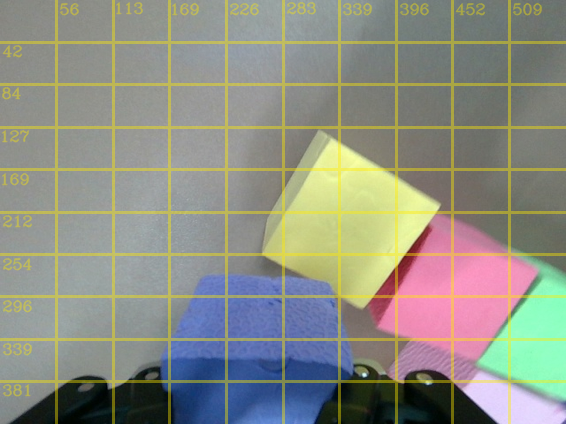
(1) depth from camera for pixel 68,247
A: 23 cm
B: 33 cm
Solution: A
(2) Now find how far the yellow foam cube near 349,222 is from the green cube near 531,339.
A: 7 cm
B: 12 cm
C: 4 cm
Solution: B
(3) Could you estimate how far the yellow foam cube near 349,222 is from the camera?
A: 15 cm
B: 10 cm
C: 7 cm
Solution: A
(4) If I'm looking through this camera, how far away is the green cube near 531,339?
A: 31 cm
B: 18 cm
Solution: B
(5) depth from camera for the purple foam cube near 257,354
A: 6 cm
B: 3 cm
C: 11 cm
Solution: C
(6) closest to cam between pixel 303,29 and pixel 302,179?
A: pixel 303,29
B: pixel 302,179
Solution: B
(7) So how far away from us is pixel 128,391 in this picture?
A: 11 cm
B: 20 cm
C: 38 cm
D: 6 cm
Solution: A
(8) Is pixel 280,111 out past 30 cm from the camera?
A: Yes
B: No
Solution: B
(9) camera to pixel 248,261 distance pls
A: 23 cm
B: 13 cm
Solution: A
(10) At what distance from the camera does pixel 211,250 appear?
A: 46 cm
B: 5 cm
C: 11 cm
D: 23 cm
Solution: D
